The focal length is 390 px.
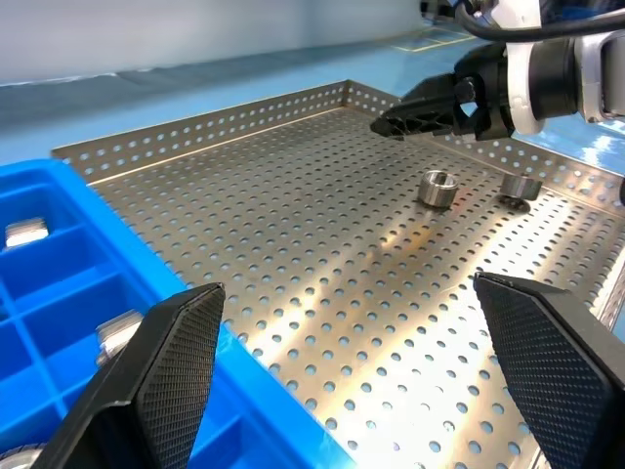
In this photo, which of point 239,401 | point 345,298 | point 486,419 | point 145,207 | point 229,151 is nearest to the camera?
point 239,401

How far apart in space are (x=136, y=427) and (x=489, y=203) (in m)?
0.393

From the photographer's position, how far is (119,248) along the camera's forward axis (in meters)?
0.195

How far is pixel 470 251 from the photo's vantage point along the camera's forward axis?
0.326 meters

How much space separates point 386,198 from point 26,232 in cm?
28.7

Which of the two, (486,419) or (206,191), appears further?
(206,191)

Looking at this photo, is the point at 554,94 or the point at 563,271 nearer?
the point at 554,94

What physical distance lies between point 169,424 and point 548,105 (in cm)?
27.2

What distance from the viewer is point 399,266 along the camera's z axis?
0.303 metres

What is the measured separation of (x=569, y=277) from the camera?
1.003 ft

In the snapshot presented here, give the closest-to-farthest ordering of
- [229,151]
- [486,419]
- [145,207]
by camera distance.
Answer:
[486,419] < [145,207] < [229,151]

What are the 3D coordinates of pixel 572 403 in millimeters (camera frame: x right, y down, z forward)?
(46, 28, 67)

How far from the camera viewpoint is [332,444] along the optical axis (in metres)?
0.129

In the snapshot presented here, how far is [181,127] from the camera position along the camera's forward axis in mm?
397

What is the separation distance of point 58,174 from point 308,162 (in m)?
0.237

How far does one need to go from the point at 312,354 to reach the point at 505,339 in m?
0.154

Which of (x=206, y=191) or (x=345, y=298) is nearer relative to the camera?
(x=345, y=298)

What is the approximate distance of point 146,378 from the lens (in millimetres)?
64

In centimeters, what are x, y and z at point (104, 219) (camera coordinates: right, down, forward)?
(-11.4, -1.2, 21.3)

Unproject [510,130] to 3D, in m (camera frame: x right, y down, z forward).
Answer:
(0.141, -0.079, 0.271)

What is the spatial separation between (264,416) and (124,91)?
0.548 m

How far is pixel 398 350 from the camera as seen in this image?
0.785ft

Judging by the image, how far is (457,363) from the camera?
0.234 meters
